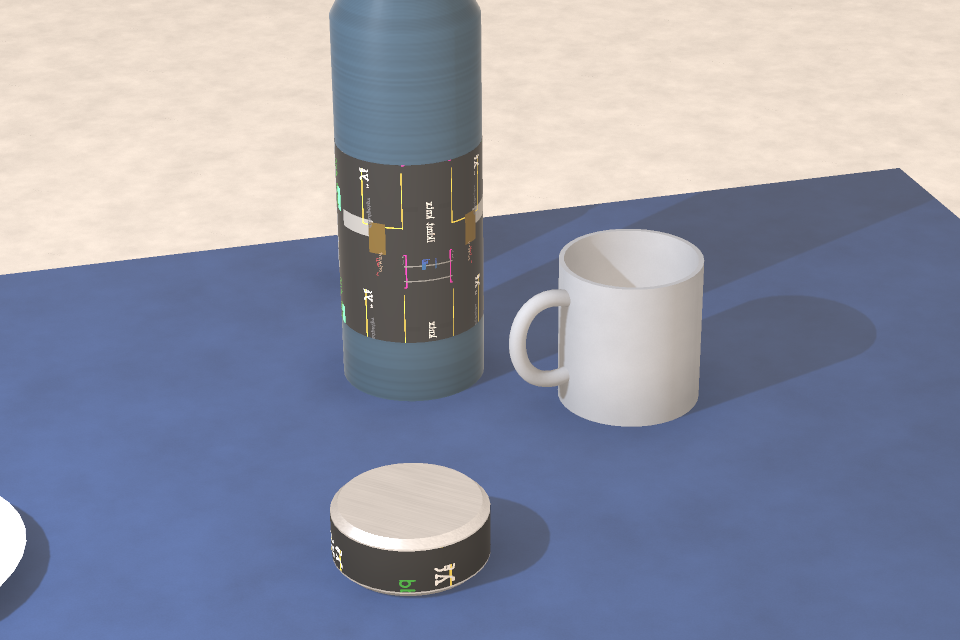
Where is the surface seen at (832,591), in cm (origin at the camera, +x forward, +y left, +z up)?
(110.0, -18.3, -14.1)

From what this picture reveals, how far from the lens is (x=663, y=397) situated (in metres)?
1.253

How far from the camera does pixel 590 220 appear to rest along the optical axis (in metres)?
1.528

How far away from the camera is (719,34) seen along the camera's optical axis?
12.676 ft

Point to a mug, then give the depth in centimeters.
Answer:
[622, 330], 123.0 centimeters

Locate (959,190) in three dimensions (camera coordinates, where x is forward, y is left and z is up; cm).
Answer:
(320.8, -72.7, 19.6)

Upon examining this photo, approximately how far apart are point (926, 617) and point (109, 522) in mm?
443

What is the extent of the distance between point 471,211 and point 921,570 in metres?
0.338

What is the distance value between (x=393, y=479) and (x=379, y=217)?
17.7 cm

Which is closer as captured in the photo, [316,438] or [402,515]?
[402,515]

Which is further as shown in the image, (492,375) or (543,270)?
(543,270)

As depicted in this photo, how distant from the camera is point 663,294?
1222mm

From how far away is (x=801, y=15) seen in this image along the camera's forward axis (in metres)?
3.957

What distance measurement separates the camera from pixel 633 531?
115.4cm

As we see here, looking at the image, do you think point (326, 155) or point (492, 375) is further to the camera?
point (326, 155)

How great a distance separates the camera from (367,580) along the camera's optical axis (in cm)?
109.8

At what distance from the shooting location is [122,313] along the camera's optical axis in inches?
55.09

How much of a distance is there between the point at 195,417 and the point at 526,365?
0.664ft
